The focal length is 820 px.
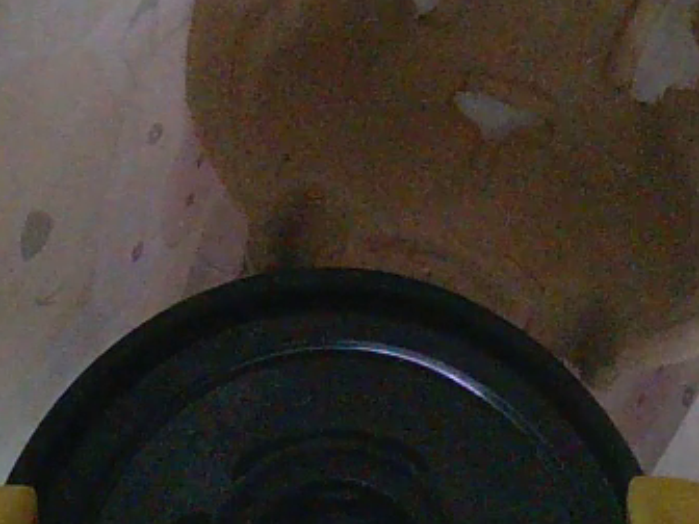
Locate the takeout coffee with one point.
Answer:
(333, 421)

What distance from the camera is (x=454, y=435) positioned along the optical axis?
9.3 cm

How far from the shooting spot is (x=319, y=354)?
9.5 cm

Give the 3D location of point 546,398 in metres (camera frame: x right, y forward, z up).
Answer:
(0.022, 0.095, -0.015)

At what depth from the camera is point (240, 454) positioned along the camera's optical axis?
0.09m

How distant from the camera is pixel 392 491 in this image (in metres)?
0.09

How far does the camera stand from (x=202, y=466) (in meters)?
0.09

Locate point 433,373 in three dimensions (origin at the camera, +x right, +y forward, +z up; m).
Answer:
(0.010, 0.095, -0.013)

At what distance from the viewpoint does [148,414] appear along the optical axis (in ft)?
0.30

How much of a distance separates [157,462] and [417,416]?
2.9cm

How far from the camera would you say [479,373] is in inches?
3.72

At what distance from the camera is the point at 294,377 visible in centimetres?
9.4
